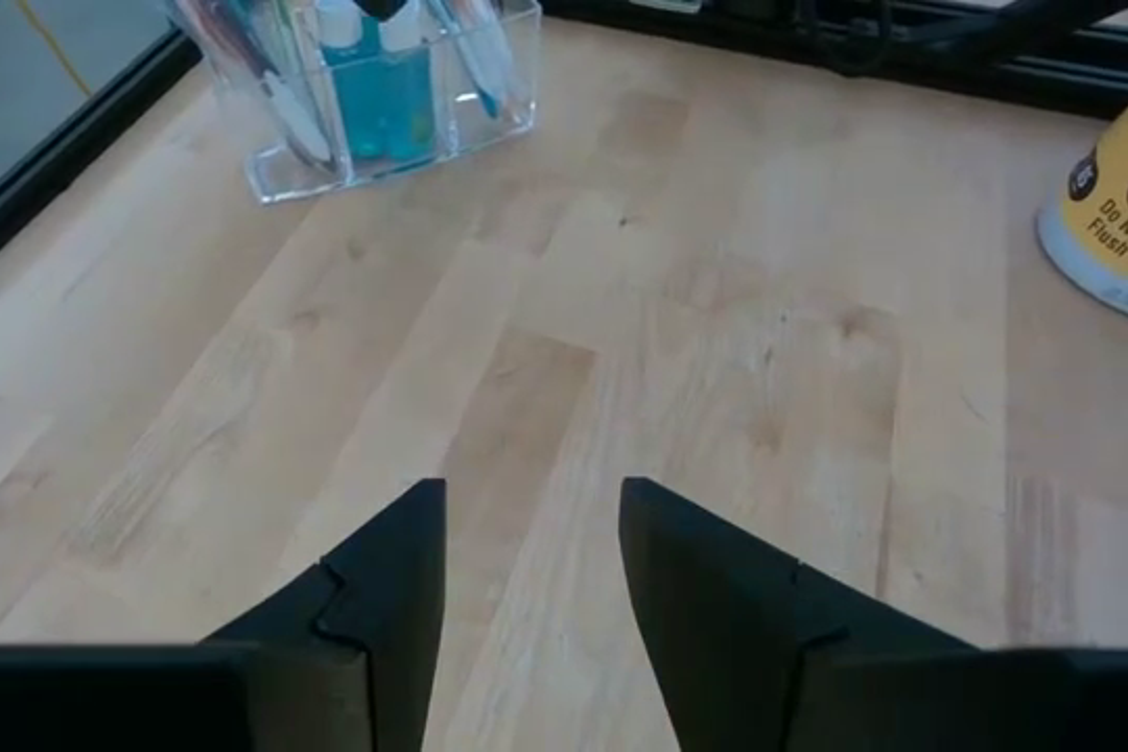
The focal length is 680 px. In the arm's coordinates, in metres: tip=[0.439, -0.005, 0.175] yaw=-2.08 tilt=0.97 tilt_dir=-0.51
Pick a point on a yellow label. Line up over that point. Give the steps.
Yellow label: at (1095, 205)
Where the gripper would land: (496, 706)
Error right in the picture ≈ 0.299 m
Error up in the picture ≈ 0.215 m
Picture right, in the arm's axes = (cos(yaw), sin(yaw)) = (cos(-2.08), sin(-2.08)) = (-0.487, -0.873)
Picture up, in the arm's axes = (-sin(yaw), cos(yaw)) = (0.873, -0.487)
Move = error right * picture right + error up * picture up = 0.299 * (-0.487, -0.873) + 0.215 * (0.873, -0.487) = (0.042, -0.366) m
New position = tip + move = (0.439, -0.005) + (0.042, -0.366) = (0.481, -0.371) m
Length of the move = sqrt(0.042^2 + (-0.366)^2) = 0.368 m
Lined up already (within 0.02 m)? 0.368 >= 0.02, so no
